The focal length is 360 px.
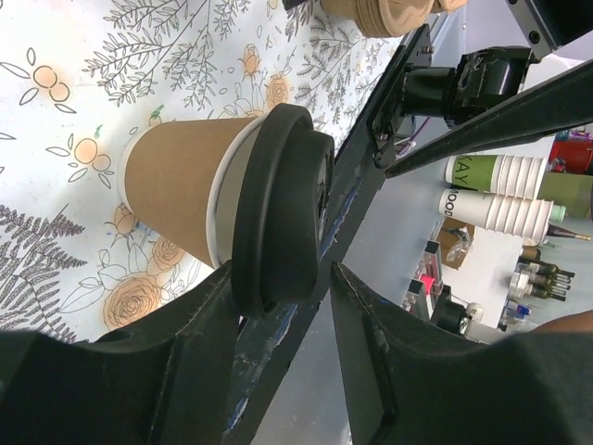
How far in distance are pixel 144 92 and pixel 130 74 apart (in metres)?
0.011

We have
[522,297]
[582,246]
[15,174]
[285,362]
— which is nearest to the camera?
[15,174]

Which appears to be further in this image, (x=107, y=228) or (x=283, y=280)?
(x=107, y=228)

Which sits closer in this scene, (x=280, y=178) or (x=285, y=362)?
(x=280, y=178)

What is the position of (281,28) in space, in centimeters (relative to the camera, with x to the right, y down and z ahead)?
(-0.6, -15.0, 27.4)

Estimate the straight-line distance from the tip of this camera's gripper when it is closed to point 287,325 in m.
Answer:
0.261

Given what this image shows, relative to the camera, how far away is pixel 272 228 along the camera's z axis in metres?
0.125

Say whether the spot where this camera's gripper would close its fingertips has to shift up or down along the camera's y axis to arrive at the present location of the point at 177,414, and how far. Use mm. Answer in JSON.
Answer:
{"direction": "down", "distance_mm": 17}

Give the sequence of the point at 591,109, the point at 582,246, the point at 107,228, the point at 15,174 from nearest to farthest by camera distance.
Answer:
the point at 591,109, the point at 15,174, the point at 107,228, the point at 582,246

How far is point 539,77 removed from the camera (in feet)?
1.251

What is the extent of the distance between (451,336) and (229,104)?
0.726 feet

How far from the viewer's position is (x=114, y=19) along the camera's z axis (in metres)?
0.178

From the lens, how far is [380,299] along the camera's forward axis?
10.1cm

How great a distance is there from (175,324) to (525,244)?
2.757m

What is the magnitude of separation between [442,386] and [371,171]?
0.448 metres

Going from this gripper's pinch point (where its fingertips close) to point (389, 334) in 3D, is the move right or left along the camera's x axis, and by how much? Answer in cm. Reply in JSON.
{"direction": "right", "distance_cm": 2.2}

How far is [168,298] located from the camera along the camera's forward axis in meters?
0.251

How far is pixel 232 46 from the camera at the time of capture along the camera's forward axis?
0.241 meters

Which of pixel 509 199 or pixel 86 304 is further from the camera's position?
pixel 509 199

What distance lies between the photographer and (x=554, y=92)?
0.387 ft

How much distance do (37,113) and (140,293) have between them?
11.8 centimetres

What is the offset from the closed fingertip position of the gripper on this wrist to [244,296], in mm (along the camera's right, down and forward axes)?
(-15, 7, -19)

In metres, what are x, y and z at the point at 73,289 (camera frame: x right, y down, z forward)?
(-0.117, 0.034, 0.195)

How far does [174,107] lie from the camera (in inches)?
8.58

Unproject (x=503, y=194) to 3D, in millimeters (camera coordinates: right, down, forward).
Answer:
(451, -66, 758)

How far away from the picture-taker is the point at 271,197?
0.125m

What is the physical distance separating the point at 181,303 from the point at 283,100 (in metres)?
0.237
